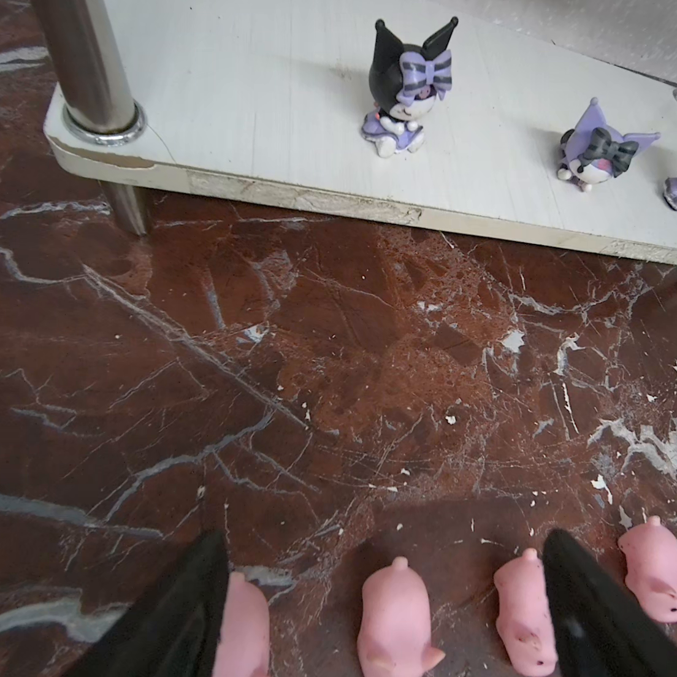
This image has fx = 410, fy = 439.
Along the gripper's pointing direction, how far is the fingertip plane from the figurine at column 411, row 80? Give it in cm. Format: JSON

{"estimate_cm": 15.4}

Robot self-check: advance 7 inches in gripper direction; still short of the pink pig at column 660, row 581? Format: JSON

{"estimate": false}

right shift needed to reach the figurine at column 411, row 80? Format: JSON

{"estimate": true}

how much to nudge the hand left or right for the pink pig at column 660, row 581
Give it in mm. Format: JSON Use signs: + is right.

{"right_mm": 148}

